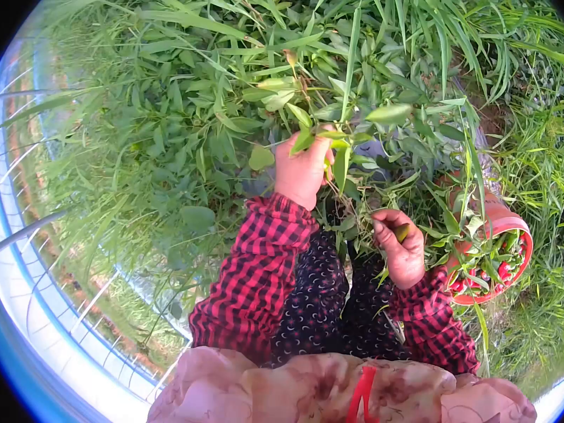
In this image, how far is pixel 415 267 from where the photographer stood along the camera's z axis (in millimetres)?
247

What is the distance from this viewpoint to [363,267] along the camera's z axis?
547mm

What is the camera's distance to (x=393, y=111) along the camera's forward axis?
192 mm

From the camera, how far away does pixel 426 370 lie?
15.7 centimetres

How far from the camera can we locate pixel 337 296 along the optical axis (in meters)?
0.445

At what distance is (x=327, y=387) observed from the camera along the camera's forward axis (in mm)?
170

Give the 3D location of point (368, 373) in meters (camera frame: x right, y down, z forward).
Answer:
(0.069, 0.134, 0.131)

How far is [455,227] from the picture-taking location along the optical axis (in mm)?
289

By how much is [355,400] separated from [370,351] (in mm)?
314

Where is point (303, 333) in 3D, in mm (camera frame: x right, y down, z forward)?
(39, 233, 367)

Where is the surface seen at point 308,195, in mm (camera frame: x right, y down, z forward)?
(29, -19, 245)

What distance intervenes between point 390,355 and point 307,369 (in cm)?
28.8

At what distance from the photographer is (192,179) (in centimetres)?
42.0

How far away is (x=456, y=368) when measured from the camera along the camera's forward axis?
6.74 inches
